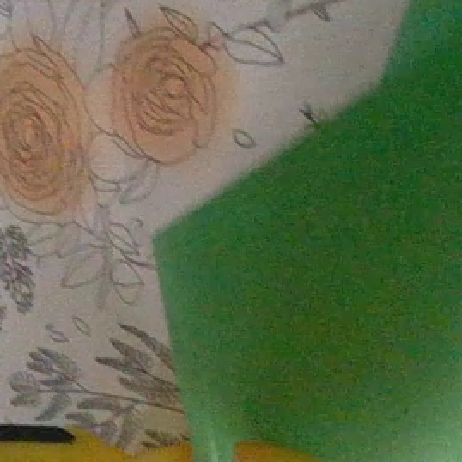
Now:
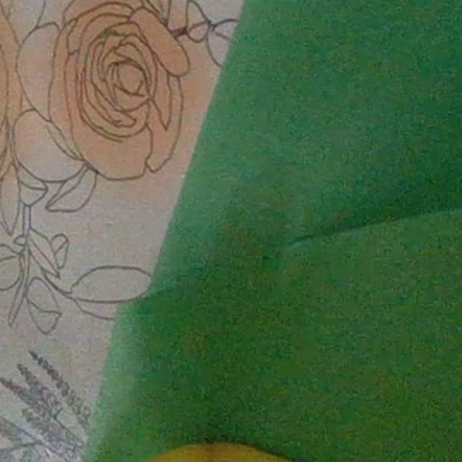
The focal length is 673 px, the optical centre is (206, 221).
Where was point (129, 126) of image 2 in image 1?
[177, 120]
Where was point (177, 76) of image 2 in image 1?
[208, 75]
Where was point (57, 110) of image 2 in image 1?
[120, 126]
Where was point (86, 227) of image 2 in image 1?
[155, 206]
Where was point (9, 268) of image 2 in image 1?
[94, 262]
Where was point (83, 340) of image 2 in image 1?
[163, 297]
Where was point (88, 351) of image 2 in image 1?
[169, 304]
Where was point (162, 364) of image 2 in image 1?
[230, 286]
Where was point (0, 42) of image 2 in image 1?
[69, 89]
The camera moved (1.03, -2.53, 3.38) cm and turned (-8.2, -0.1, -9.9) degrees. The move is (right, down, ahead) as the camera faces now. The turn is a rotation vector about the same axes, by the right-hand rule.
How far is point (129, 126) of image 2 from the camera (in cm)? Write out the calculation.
Same point in image 1: (177, 120)
Lens distortion: small
Without the rotation = (177, 120) rotated by (8.2, 0.1, 9.9) degrees = (204, 16)
Parallax in y = 16 - 126 = -110 px
Pixels from centre = 16 - 221 = -205 px
Depth = (focal length * move down - pixels from centre * move ahead) / parallax = (673 * (-2.53) - (-205) * 3.38) / (-110) = (-1702.69 - (-692.9)) / (-110) = -1009.79 / (-110) = 9.2 cm
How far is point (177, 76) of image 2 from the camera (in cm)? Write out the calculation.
Same point in image 1: (208, 75)
Lens distortion: small
Without the rotation = (208, 75) rotated by (8.2, 0.1, 9.9) degrees = (244, -27)
Parallax in y = -27 - 76 = -103 px
Pixels from centre = -27 - 221 = -248 px
Depth = (focal length * move down - pixels from centre * move ahead) / parallax = (673 * (-2.53) - (-248) * 3.38) / (-103) = (-1702.69 - (-838.24)) / (-103) = -864.45 / (-103) = 8.4 cm
